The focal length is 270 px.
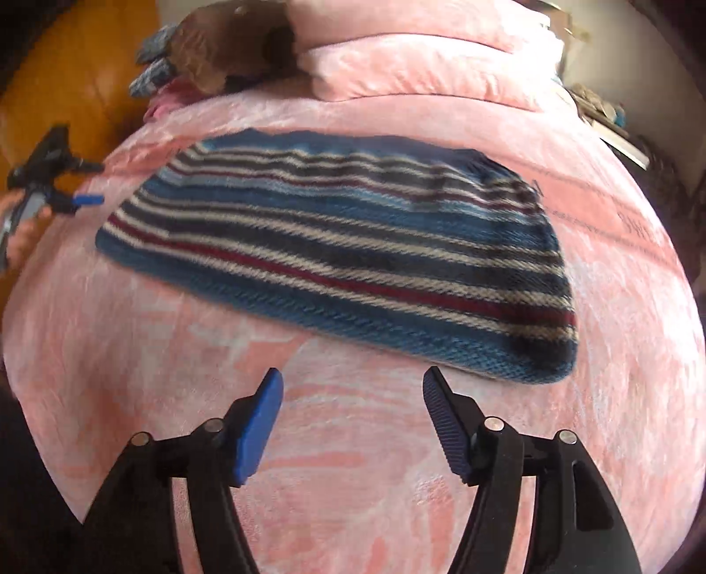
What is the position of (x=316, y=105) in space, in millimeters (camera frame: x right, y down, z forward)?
(-71, -377, 423)

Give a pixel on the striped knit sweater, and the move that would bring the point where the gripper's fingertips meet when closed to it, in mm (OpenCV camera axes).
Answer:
[353,252], offset (0, -73, 75)

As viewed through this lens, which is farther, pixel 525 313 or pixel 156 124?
pixel 156 124

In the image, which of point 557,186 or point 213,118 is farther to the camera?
point 213,118

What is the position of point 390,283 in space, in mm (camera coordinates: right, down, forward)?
(27, -12, 193)

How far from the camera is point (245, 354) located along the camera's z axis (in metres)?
0.18

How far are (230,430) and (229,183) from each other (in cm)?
26.7

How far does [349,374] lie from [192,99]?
0.98 metres

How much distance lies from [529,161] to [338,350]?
395mm

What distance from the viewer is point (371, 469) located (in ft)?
0.47

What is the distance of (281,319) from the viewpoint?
19.0 cm

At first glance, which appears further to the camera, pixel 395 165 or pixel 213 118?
pixel 213 118

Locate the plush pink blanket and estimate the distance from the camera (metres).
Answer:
(353, 464), 0.145 metres

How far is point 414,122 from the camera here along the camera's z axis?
1.204ft

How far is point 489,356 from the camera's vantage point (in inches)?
6.42

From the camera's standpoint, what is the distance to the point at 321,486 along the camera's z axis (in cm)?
13.7

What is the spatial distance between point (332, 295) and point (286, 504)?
148 mm

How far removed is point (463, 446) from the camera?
6.7 cm

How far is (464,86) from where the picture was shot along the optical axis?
413 millimetres
